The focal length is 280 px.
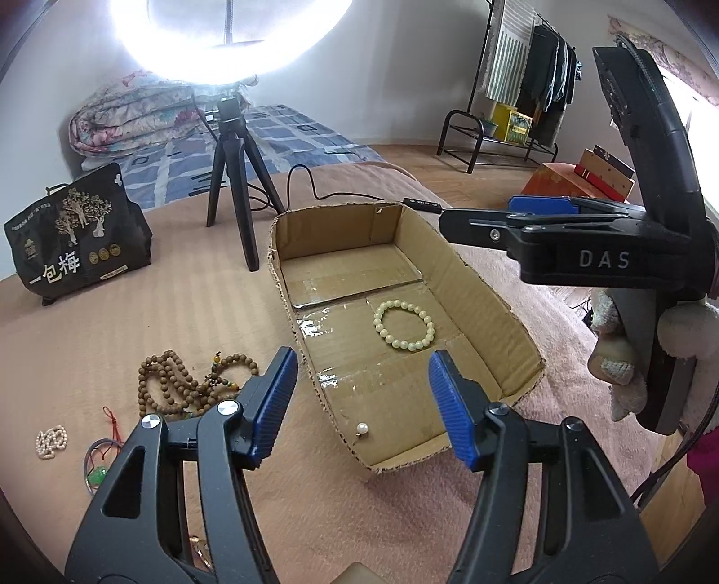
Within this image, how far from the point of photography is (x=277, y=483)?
0.516 ft

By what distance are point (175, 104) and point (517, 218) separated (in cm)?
108.4

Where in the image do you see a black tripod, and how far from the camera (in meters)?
(233, 188), 0.280 meters

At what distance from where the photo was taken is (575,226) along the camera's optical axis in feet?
0.27

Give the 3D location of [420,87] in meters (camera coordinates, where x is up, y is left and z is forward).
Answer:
(1.403, -0.426, 1.585)

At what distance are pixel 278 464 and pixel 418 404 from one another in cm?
12.3

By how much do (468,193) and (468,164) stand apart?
1.353 ft

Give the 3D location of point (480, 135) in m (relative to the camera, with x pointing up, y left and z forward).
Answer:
(0.946, -0.762, 1.469)

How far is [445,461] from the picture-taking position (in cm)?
18.3

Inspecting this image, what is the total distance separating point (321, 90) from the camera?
1333 mm

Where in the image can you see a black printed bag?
(76,234)

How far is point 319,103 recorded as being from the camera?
1.39m

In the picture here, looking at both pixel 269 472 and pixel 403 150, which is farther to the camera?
pixel 403 150

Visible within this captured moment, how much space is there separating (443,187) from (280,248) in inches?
51.39

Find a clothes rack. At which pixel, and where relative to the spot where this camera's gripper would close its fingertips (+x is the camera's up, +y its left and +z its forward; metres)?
(517,89), offset (1.493, -1.178, 1.316)

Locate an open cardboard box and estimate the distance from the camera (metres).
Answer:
(485, 288), 0.245 metres

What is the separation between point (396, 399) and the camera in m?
0.21

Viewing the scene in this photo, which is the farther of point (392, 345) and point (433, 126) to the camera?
point (433, 126)

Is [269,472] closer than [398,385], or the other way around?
[269,472]

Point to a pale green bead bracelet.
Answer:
[404, 325]

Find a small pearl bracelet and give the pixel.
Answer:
(51,442)

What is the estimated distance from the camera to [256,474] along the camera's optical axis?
159 mm

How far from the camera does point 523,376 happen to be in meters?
0.20
